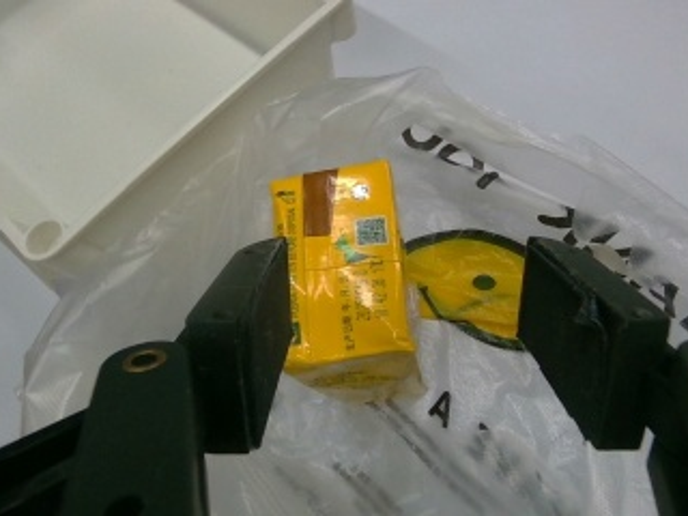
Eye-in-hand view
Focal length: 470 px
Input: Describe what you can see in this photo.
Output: A small yellow package with printing on it is on a clear plastic bag that has black lettering and a yellow design. Two dark gripper fingers reach in from the lower left and right. Part of a white tray shows at the upper left, and the surface underneath is pale.
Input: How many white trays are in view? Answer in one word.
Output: One
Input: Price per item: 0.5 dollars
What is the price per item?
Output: 0.5 dollars
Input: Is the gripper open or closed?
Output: The gripper is open.
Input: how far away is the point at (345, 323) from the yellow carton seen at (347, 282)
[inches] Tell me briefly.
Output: The 3D distance between the yellow carton seen at (347, 282) and the point at (345, 323) comes to 0.5in.
